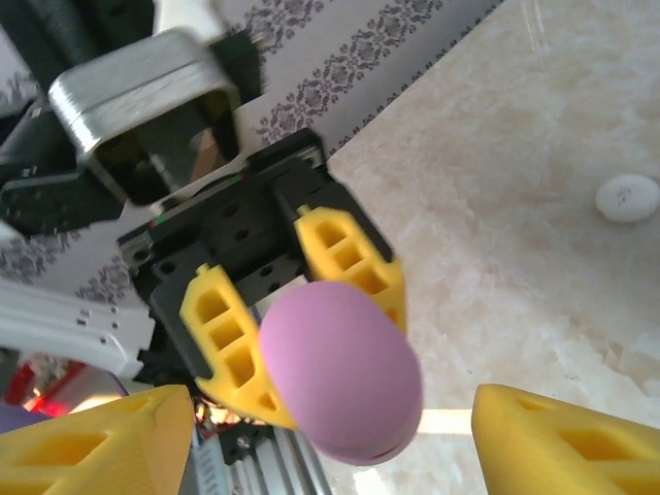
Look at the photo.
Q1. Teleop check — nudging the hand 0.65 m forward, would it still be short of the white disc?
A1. no

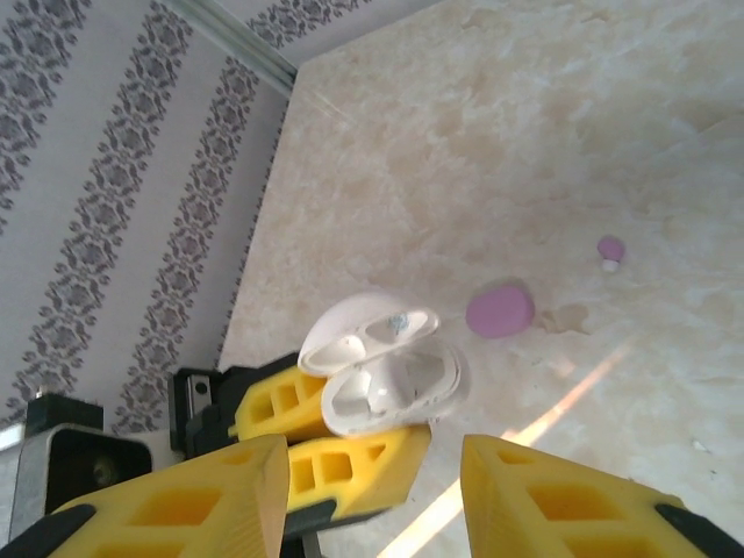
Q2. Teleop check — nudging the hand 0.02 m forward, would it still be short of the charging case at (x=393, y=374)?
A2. yes

